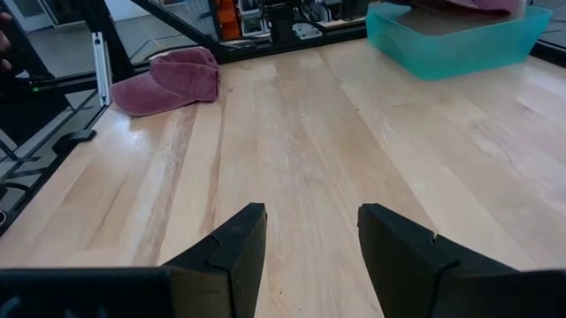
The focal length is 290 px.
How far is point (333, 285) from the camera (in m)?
0.209
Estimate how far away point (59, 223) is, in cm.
30.4
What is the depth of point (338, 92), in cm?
45.3
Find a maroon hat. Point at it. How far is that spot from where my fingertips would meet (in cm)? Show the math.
Where the fingertips would meet: at (314, 211), depth ~ 10.9 cm
Maroon hat: at (179, 83), depth ~ 48.4 cm
Forward = object depth - fingertip depth = 48.4 - 10.9 = 37.5 cm
Right of the fingertips ~ -18.8 cm
Down from the fingertips ~ -15.1 cm
Straight-line distance = sqrt(forward**2 + right**2 + down**2) = sqrt(37.5**2 + (-18.8)**2 + (-15.1)**2) = 44.6 cm
